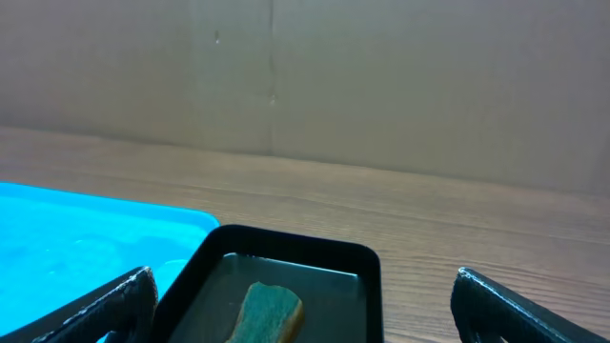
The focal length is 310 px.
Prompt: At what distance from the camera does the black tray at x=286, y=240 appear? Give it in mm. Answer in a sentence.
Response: The camera is separated from the black tray at x=286, y=240 by 347 mm.

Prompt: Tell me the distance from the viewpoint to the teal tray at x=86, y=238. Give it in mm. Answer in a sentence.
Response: The camera is separated from the teal tray at x=86, y=238 by 379 mm.

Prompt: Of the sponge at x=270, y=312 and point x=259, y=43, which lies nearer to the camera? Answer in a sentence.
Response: Checking the sponge at x=270, y=312 against point x=259, y=43, the one with less depth is the sponge at x=270, y=312.

